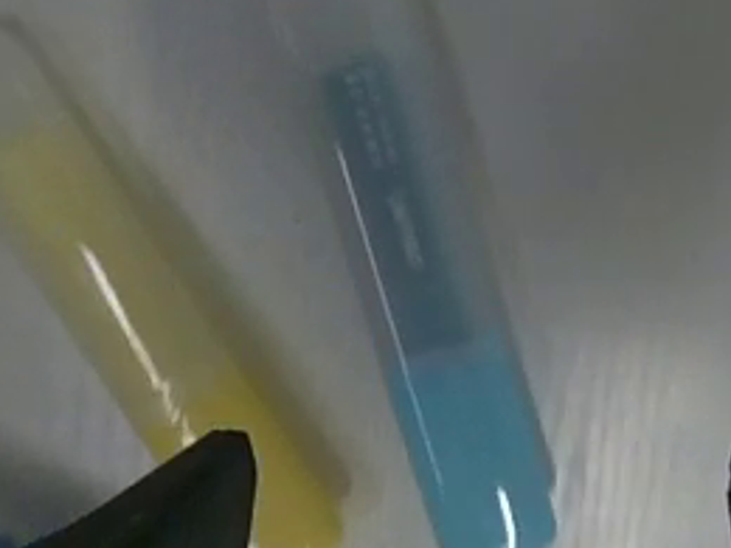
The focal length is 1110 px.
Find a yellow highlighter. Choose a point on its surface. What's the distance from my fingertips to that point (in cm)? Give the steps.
Where the fingertips would meet: at (488, 458), depth ~ 14.9 cm
Yellow highlighter: at (156, 333), depth ~ 21.6 cm
Forward = object depth - fingertip depth = 21.6 - 14.9 = 6.7 cm
Right of the fingertips ~ -6.6 cm
Down from the fingertips ~ -1.5 cm
Total distance = sqrt(forward**2 + right**2 + down**2) = sqrt(6.7**2 + (-6.6)**2 + (-1.5)**2) = 9.5 cm
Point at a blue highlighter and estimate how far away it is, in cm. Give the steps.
Position in the image: (361, 23)
Edge pixels: (356, 272), (481, 239)
Span in the image = sqrt((481 - 356)**2 + (272 - 239)**2) = 129 px
Real span ~ 2.5 cm
Depth = focal length * real span / span in the image = 1110 * 2.5 / 129 = 21.5 cm
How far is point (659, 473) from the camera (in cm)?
22.5
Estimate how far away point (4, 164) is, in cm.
21.1
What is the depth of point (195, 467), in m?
0.128
